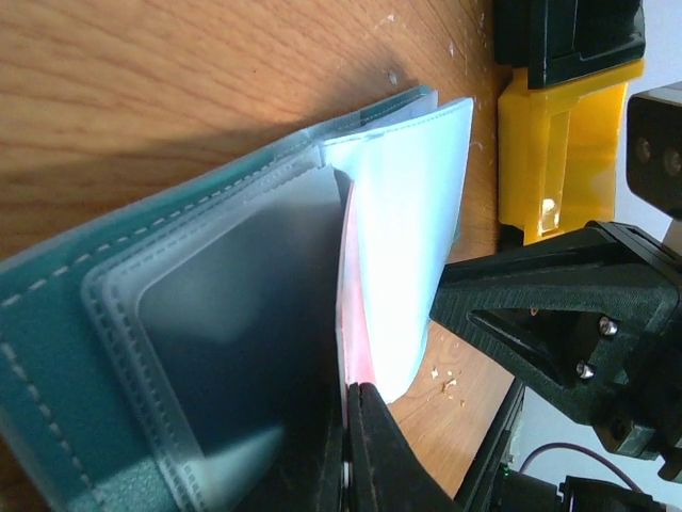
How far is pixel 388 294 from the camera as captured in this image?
0.426 ft

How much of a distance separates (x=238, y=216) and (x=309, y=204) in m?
0.02

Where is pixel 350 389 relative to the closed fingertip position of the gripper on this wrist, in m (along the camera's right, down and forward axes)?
(0.001, -0.008, -0.010)

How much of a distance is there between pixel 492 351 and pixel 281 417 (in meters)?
0.11

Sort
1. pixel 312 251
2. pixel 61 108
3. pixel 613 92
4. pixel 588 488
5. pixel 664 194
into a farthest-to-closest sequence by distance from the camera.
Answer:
pixel 588 488 > pixel 613 92 > pixel 664 194 > pixel 312 251 > pixel 61 108

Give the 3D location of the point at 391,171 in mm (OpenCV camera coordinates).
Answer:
(15, -23, 113)

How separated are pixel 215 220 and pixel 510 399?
602mm

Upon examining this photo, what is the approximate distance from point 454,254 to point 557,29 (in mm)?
132

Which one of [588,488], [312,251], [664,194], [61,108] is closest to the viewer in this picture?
[61,108]

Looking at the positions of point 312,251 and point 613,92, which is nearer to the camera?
point 312,251

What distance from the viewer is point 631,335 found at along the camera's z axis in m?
0.15

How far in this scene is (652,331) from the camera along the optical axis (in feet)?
0.48

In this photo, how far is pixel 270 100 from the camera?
9.0cm

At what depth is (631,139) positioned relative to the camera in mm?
166

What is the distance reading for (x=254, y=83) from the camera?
0.09 meters

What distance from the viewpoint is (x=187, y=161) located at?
7.3 cm

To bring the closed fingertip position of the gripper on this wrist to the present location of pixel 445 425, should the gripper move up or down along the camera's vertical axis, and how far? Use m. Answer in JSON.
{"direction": "down", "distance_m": 0.073}

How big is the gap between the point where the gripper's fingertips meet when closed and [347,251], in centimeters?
3.6

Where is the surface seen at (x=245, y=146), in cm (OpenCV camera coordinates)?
(-1.9, -2.3, 8.5)

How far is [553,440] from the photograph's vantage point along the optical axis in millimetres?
710

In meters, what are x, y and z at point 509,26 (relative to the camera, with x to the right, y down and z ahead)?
(0.101, -0.135, 0.241)

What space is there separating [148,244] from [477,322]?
0.14 metres

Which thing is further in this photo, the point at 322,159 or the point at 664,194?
the point at 664,194

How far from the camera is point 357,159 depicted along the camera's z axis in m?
0.10

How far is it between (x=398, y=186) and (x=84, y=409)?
0.09 metres

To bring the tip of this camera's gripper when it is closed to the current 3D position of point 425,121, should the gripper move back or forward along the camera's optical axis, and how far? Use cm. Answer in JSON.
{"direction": "forward", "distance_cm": 2.2}
